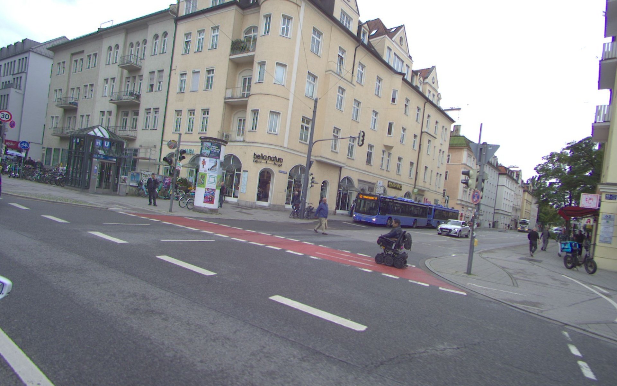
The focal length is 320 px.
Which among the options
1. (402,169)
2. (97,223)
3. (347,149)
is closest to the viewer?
(97,223)

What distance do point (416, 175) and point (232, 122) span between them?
28.4 m

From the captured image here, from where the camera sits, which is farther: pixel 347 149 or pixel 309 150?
pixel 347 149

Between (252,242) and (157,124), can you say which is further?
(157,124)

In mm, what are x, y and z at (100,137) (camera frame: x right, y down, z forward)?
(-13293, -3913, 20089)

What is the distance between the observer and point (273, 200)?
25.9 meters

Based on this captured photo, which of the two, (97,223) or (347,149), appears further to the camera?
(347,149)

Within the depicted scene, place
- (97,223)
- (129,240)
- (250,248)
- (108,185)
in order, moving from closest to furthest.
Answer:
(129,240) < (250,248) < (97,223) < (108,185)

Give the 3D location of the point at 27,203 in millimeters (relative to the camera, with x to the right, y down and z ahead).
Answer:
(-10488, 52, 11758)

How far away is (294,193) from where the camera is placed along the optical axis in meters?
28.6

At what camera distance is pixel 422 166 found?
4583 cm

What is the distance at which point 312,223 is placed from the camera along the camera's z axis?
22.5 m

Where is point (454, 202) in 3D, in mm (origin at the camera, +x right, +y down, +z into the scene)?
(28593, 239, 62858)

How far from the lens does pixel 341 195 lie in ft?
109

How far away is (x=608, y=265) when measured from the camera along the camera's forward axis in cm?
1465

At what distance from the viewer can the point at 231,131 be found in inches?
1155

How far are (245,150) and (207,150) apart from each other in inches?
320

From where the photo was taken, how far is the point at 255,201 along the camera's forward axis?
2547 cm

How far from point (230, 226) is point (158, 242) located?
5.65 meters

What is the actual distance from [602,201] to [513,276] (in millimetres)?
9181

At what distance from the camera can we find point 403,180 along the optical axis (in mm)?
43019

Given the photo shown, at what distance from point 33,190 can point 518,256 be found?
2552 centimetres

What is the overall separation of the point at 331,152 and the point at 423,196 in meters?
24.2
